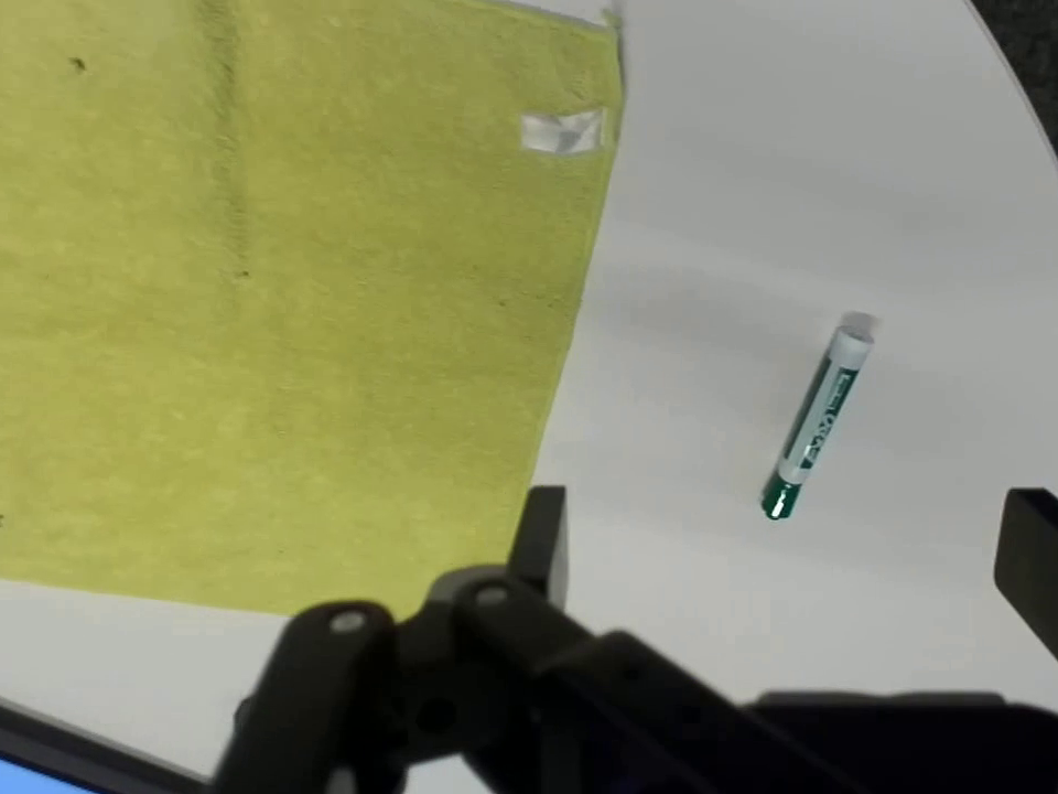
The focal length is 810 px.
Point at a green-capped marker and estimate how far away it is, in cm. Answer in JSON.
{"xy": [819, 418], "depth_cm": 43.8}
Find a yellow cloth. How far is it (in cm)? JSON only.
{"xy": [255, 330], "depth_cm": 40.8}
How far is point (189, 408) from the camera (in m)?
0.43
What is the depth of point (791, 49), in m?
0.36
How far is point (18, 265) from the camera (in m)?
0.39
